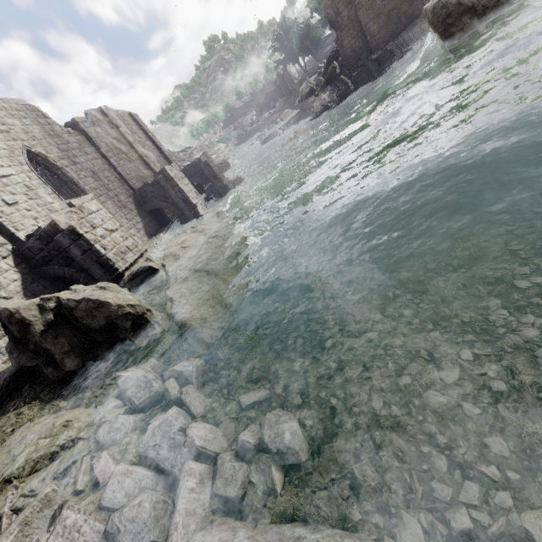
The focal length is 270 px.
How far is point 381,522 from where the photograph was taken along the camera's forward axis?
2311mm

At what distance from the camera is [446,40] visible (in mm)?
10672

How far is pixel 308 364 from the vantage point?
4105mm

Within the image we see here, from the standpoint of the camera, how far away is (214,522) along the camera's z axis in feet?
8.99

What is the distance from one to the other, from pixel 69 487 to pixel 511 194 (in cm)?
847

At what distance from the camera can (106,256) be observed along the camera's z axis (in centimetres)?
1045

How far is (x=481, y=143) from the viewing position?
7121mm

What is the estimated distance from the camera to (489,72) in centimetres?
1037

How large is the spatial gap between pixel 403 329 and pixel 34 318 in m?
7.59

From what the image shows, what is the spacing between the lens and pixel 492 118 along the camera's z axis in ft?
25.5

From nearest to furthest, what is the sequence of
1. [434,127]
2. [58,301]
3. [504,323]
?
[504,323]
[58,301]
[434,127]

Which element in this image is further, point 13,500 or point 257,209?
point 257,209

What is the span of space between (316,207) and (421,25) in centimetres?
2151

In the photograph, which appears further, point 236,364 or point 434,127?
point 434,127

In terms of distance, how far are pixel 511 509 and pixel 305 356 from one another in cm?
260

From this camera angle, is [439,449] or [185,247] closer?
[439,449]

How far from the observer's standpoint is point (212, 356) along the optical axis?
17.1 ft

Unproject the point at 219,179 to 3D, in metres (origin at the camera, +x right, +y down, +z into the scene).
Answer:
(-5.18, -9.28, 27.38)

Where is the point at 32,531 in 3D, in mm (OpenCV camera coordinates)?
(-2859, 3123, 3250)

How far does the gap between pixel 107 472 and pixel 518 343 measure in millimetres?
5175

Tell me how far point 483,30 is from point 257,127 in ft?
201

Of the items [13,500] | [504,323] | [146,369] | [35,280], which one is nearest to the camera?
[504,323]

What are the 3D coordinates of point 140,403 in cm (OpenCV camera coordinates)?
(-222, 224, 459)
